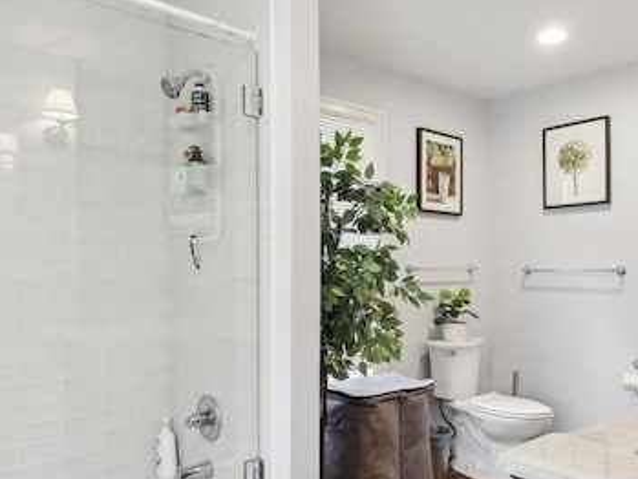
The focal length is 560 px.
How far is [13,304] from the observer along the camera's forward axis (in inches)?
81.4

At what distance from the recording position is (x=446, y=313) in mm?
3289

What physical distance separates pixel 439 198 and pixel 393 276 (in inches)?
52.3

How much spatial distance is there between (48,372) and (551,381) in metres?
2.77

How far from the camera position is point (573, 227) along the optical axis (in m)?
3.32

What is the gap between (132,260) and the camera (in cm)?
236

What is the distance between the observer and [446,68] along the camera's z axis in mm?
3261

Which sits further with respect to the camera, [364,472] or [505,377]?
[505,377]

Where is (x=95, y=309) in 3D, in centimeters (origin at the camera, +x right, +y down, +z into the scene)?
(-89, 29, 228)

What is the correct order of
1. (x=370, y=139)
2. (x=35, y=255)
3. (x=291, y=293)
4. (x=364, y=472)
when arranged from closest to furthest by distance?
(x=291, y=293) < (x=35, y=255) < (x=364, y=472) < (x=370, y=139)

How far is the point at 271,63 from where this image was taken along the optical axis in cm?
191

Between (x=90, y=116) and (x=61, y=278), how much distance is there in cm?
64

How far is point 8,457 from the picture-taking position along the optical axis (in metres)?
2.05

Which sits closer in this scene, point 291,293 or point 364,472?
point 291,293

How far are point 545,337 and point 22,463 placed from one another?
285 centimetres

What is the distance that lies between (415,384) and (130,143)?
176 cm

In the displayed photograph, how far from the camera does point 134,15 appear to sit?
2.08 meters

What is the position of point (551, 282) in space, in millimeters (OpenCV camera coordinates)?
(1461, 272, 3407)

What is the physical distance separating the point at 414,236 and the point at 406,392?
3.23ft

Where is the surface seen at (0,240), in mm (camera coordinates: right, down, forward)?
(-1118, 8, 2038)

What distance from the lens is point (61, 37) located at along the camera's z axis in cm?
210

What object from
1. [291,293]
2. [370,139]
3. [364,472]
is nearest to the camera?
[291,293]

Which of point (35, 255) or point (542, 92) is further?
point (542, 92)
